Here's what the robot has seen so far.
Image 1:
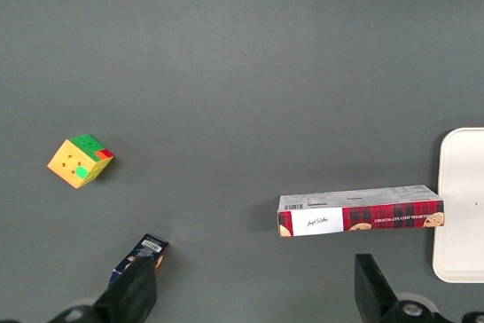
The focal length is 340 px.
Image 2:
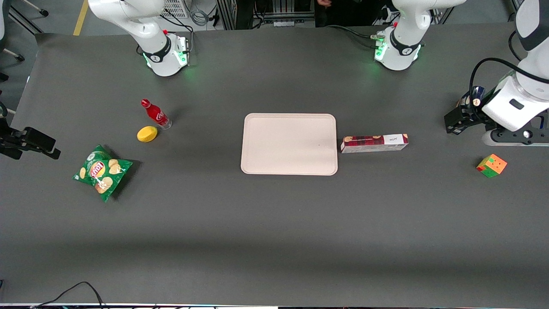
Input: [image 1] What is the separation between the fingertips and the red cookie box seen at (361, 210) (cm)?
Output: 34.6
